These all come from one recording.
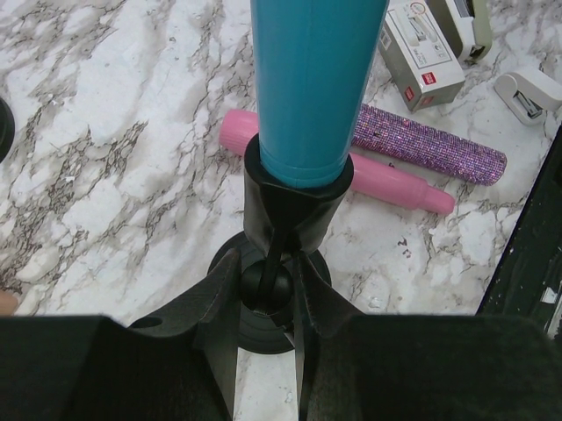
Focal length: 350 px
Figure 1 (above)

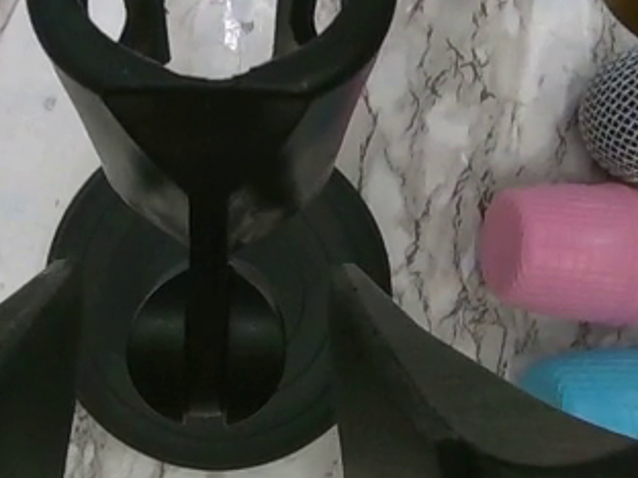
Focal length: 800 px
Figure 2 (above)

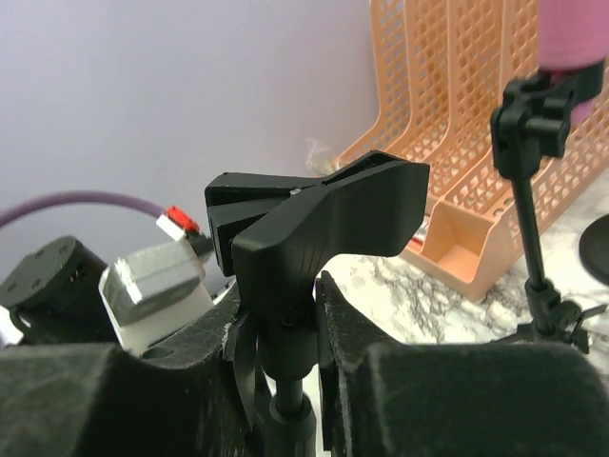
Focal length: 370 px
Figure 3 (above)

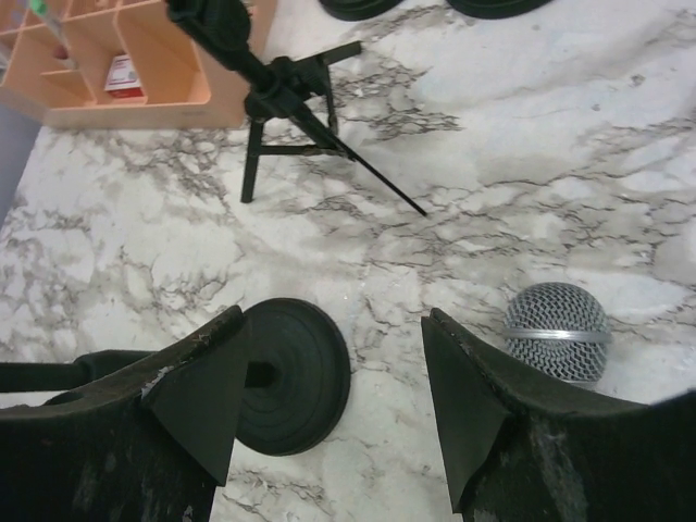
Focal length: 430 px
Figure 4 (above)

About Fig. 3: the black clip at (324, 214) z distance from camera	13 centimeters
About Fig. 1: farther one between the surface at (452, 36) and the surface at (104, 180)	the surface at (452, 36)
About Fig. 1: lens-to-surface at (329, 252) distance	33 centimeters
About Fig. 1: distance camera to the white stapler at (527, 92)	36 centimeters
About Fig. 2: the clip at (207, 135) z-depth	10 centimeters
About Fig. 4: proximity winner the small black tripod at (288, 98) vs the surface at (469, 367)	the surface at (469, 367)
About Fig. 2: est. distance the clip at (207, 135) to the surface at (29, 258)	18 centimeters
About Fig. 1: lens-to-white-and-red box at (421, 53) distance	36 centimeters
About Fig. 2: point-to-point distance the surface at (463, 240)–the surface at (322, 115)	19 centimeters
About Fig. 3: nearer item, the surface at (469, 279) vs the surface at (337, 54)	the surface at (469, 279)
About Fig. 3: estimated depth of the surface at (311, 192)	13 centimeters
